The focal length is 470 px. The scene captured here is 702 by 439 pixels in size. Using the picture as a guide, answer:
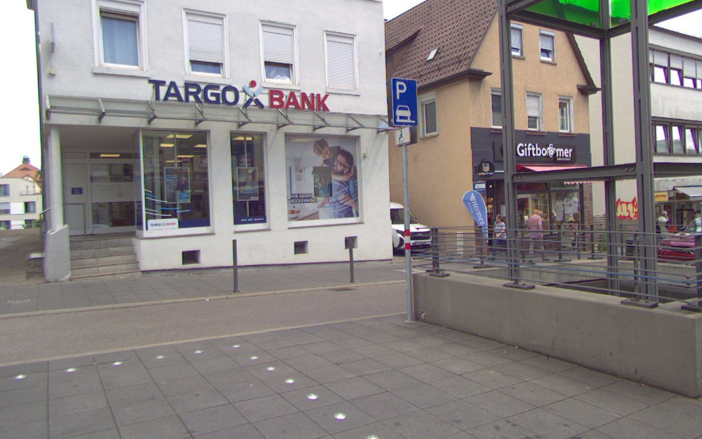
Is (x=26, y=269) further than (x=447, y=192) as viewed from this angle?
No

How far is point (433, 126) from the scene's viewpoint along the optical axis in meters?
18.3

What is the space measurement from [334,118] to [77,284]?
26.1ft

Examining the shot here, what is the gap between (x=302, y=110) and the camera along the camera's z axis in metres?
13.2

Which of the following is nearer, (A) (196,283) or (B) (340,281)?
(A) (196,283)

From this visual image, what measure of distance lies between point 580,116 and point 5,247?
73.0 feet

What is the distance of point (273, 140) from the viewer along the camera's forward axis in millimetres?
12685

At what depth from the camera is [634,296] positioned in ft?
14.3

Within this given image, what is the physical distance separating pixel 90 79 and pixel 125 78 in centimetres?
75

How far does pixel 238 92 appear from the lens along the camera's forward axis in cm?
1212

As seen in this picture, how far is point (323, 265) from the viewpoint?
43.4 ft

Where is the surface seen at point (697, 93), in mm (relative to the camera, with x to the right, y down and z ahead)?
(18825, -6621, 26843)

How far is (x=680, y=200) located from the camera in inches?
1001

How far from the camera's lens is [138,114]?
422 inches

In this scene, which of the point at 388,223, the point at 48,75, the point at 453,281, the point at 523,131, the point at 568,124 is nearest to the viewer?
the point at 453,281

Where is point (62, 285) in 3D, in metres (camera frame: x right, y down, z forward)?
(-5.76, 1.27, 9.11)

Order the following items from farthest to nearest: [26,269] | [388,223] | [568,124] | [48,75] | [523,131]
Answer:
[568,124]
[523,131]
[388,223]
[26,269]
[48,75]

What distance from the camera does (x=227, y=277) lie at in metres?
10.8

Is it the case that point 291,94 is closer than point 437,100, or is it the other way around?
point 291,94

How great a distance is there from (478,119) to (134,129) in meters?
11.7

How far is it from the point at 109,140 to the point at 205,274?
18.4 ft

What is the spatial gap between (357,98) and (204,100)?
16.0 feet

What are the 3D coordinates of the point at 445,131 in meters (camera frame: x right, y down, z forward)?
(3.53, -3.18, 17.87)
